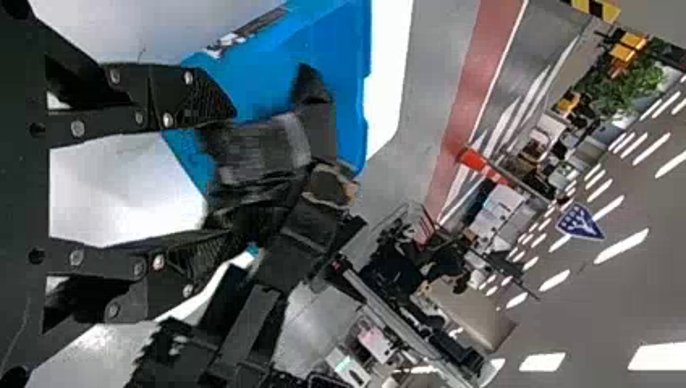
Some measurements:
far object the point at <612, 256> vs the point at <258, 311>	point at <612, 256>
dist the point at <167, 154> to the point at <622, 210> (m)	7.19
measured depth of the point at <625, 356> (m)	3.29
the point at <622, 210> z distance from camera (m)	5.73
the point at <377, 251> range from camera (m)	4.61
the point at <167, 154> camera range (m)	0.37
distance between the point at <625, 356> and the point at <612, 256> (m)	2.06
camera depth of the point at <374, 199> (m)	3.50
